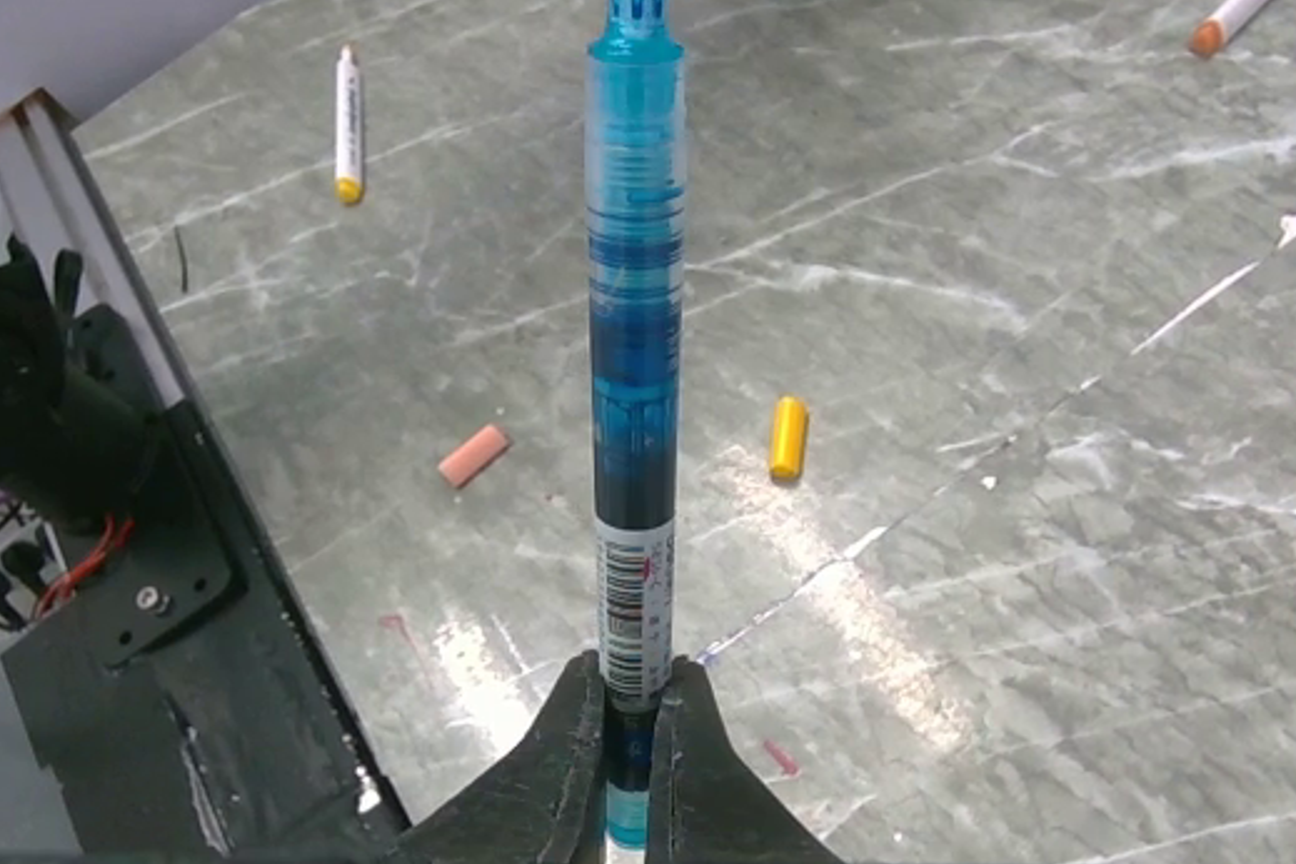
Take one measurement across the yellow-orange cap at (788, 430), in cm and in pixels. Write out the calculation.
Physical size ≈ 3.5 cm
Endpoints: (784, 484), (792, 397)
Apparent size = √((792 - 784)² + (484 - 397)²) = 87 px
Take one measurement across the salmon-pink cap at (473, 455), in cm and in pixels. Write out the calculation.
Physical size ≈ 3.3 cm
Endpoints: (445, 480), (503, 430)
Apparent size = √((503 - 445)² + (480 - 430)²) = 77 px
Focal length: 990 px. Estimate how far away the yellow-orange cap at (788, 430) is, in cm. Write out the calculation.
Distance from the camera = focal length × physical size / apparent size = 990 × 3.5 / 87 = 39.8 cm
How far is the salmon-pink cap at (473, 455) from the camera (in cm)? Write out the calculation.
Distance from the camera = focal length × physical size / apparent size = 990 × 3.3 / 77 = 42.4 cm
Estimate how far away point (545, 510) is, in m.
0.41
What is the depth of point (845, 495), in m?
0.38
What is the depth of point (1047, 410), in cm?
37.6
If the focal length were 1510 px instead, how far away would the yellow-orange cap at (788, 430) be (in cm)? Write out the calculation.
Distance from the camera = focal length × physical size / apparent size = 1510 × 3.5 / 87 = 60.7 cm
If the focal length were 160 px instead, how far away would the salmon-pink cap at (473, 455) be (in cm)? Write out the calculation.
Distance from the camera = focal length × physical size / apparent size = 160 × 3.3 / 77 = 6.9 cm
